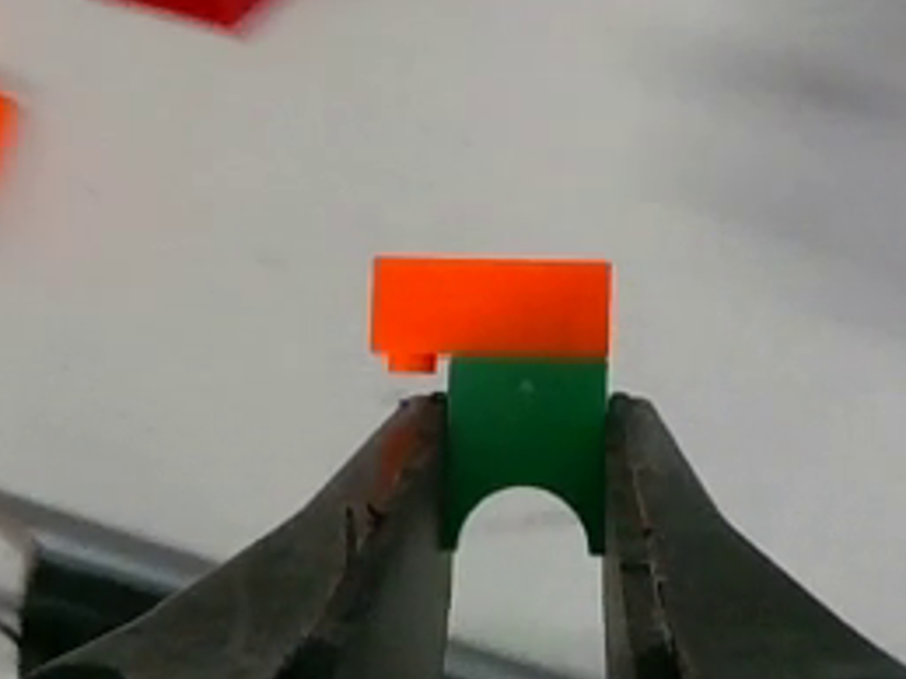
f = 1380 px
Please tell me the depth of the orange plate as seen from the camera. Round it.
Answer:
14 cm
